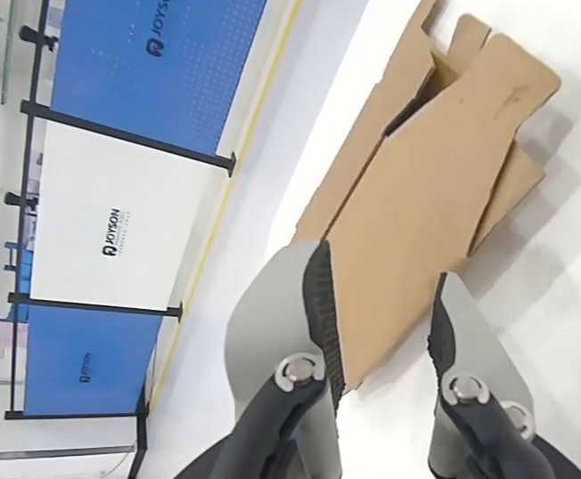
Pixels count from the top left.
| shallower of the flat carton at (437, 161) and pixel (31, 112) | The flat carton at (437, 161) |
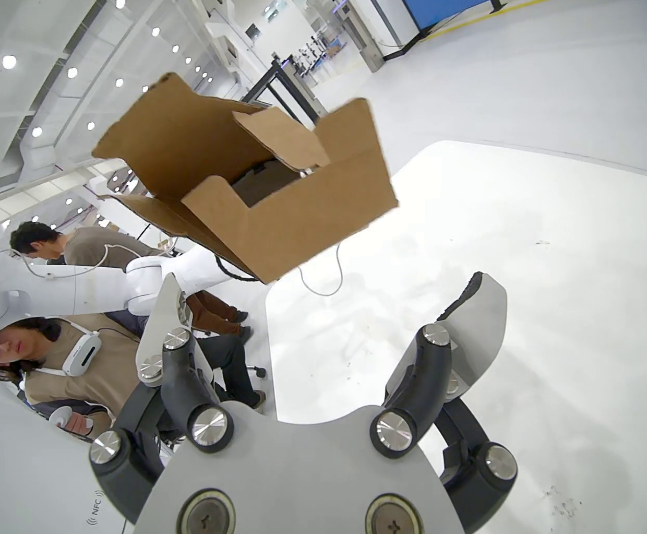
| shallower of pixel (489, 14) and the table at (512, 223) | The table at (512, 223) |
